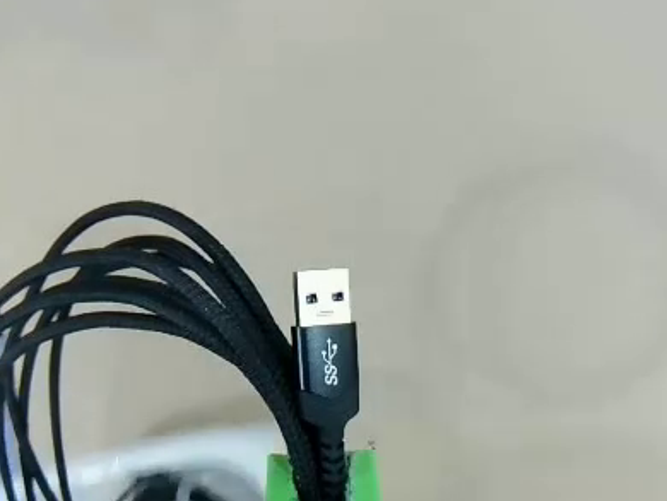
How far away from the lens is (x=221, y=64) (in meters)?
0.416

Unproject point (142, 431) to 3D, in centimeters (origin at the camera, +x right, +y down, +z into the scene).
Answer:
(-14.1, 13.1, 42.7)

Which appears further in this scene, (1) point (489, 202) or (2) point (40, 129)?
(2) point (40, 129)

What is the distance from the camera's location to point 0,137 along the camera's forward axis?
0.442 meters

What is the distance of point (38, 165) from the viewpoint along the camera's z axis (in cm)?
43.7

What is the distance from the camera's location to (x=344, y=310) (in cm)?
12.9

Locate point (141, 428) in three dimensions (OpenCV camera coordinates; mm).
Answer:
(-142, 128, 427)

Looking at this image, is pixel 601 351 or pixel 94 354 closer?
pixel 601 351

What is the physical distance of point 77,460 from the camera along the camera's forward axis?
17.09 inches

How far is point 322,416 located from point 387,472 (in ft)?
0.986

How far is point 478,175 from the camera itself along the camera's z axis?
1.289 ft

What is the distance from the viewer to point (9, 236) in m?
0.441

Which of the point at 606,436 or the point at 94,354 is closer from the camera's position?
the point at 606,436

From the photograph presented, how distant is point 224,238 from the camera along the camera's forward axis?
416mm

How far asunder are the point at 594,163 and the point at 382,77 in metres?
0.150

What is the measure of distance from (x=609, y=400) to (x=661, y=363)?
4.5cm

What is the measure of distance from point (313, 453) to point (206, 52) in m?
0.349

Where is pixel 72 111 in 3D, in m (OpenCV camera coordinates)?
(-0.194, -0.108, 0.432)

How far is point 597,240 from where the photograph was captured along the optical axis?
382mm

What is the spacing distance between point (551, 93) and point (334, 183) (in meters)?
0.157

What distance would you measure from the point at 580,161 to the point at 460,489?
235 millimetres
